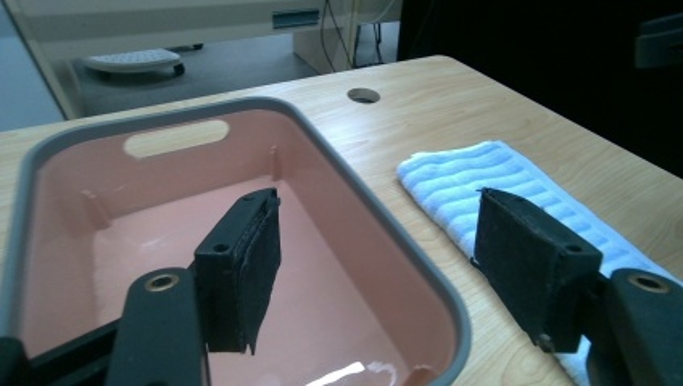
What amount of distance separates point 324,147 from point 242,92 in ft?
0.941

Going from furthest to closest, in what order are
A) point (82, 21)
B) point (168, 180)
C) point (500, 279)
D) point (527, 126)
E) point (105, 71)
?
point (105, 71) > point (82, 21) > point (527, 126) > point (168, 180) > point (500, 279)

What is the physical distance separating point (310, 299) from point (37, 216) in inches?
7.08

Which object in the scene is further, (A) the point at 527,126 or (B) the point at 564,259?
(A) the point at 527,126

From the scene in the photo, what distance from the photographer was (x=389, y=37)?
2.042m

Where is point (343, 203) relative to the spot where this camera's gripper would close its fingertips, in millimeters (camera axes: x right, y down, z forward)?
(-8, 0, 145)

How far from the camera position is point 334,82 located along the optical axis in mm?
545

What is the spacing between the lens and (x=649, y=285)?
61 mm

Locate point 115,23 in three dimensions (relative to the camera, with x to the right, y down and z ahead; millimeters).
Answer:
(-744, -559, 1138)

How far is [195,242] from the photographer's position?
0.294m

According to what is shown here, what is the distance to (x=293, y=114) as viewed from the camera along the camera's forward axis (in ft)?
0.987

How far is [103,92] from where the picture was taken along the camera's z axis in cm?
156.9

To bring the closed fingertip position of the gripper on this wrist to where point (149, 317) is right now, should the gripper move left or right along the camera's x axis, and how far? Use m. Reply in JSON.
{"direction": "left", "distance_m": 0.041}

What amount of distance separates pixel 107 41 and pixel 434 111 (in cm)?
119.0

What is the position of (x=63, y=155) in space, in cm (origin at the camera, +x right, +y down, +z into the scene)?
(-20.3, -2.8, 25.3)

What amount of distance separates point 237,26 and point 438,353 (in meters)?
1.447

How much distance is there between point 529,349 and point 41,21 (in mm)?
1445

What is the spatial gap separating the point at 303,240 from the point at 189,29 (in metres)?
1.272

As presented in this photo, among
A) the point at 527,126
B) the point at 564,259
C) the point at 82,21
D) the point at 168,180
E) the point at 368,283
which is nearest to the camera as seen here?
the point at 564,259

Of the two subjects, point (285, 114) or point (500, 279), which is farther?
point (285, 114)

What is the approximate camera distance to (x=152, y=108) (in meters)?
0.450

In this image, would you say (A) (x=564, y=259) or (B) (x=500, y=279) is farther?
(B) (x=500, y=279)

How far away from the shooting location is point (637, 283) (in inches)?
2.40

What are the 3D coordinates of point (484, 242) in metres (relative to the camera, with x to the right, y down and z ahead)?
(0.039, 0.014, 0.096)

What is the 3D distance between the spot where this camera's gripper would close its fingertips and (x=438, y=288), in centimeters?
9.3

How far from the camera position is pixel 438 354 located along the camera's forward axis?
0.627ft

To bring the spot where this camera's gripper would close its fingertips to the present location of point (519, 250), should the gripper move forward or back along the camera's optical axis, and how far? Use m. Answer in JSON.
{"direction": "back", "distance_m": 0.033}
